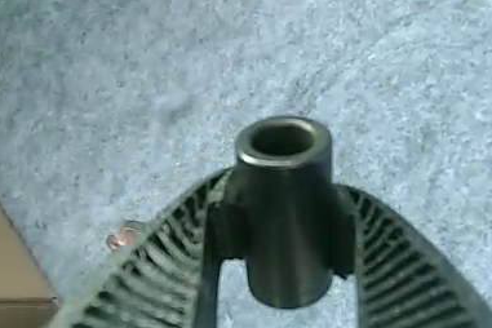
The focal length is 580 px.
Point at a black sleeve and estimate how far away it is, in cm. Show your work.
Position in the image: (283, 198)
Edge pixels: (264, 119), (301, 306)
Apparent size = sqrt((301 - 264)**2 + (306 - 119)**2) = 191 px
True size ~ 3.8 cm
Depth = focal length * true size / apparent size = 580 * 3.8 / 191 = 11.5 cm
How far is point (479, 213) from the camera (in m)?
0.180
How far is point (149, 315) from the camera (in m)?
0.085
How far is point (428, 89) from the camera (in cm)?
19.9
